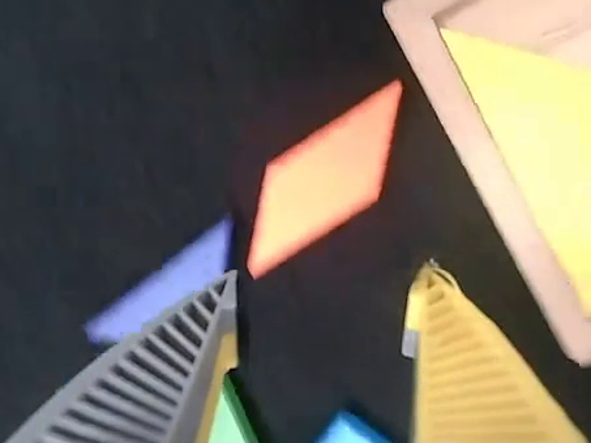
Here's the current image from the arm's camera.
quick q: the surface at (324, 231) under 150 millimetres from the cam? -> No.
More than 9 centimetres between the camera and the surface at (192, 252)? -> Yes.
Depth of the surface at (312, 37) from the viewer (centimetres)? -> The surface at (312, 37) sits about 17.5 centimetres away.
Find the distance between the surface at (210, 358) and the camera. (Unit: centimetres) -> That's 10.5 centimetres.
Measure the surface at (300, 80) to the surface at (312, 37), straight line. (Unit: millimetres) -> Approximately 13 millimetres.
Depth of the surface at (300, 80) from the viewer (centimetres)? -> I'd say 17.8 centimetres.
